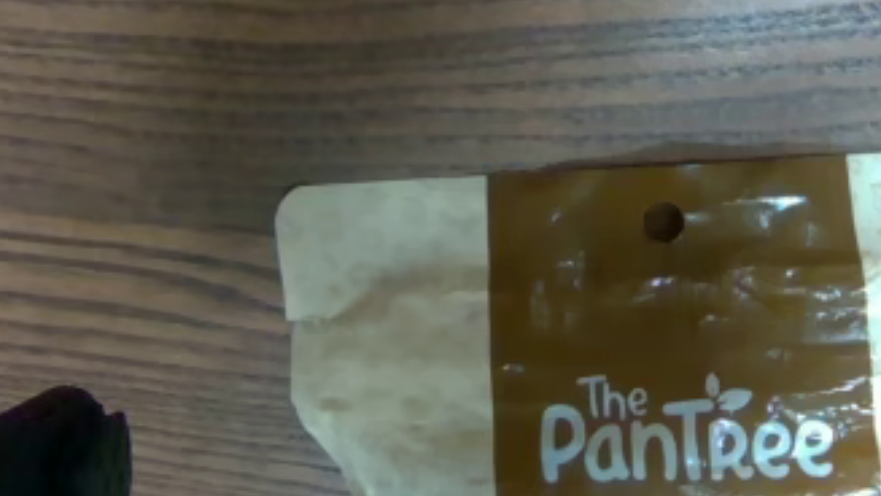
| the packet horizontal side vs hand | right |
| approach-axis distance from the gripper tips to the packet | 55 millimeters |
